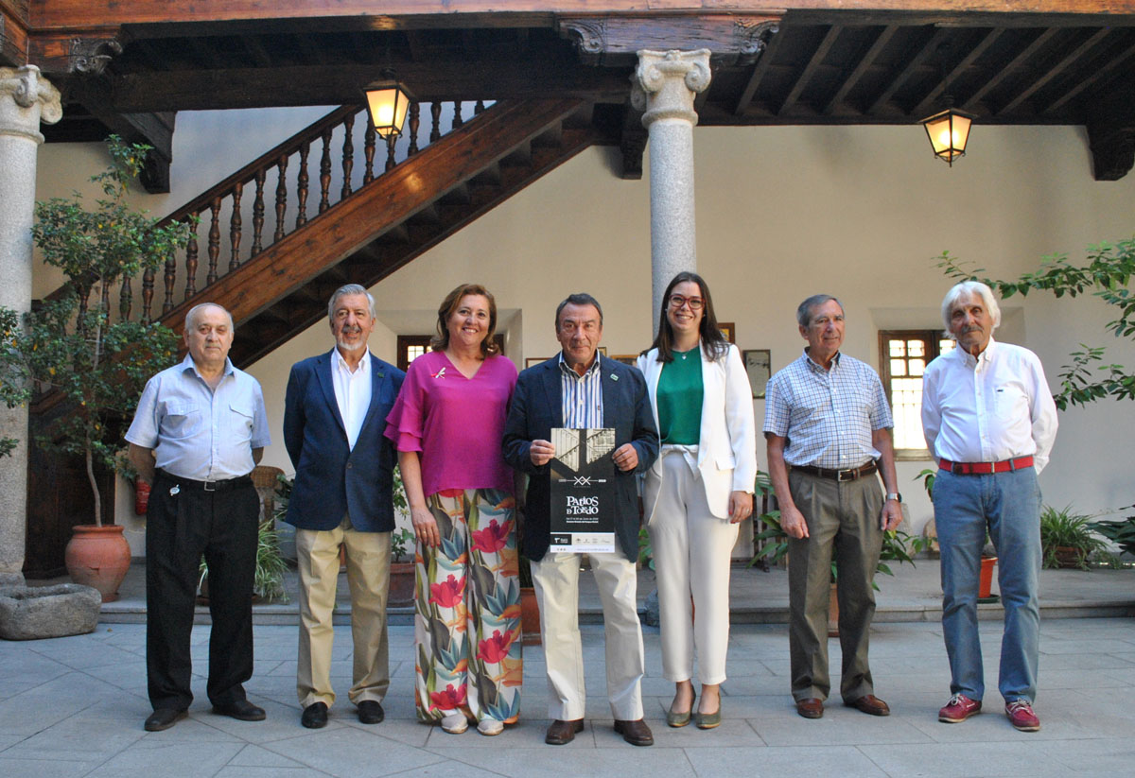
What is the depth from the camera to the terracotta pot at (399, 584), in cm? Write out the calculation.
Opposite edges: (403, 561), (400, 607)
Real size across the line of sight ≈ 31.6 cm
Size in the image = √((403 − 400)² + (607 − 561)²) = 46 px
Focal length ≈ 900 px
Distance from the camera = focal length × real size / size in the image = 900 × 31.6 / 46 = 618.3 cm
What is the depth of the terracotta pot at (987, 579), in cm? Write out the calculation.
Opposite edges: (988, 556), (988, 603)
Real size across the line of sight ≈ 31.6 cm
Size in the image = 603 − 556 = 47 px
Distance from the camera = focal length × real size / size in the image = 900 × 31.6 / 47 = 605.1 cm
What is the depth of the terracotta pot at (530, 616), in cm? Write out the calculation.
Opposite edges: (529, 587), (532, 645)
Real size across the line of sight ≈ 34.2 cm
Size in the image = √((532 − 529)² + (645 − 587)²) = 58 px
Distance from the camera = focal length × real size / size in the image = 900 × 34.2 / 58 = 530.7 cm
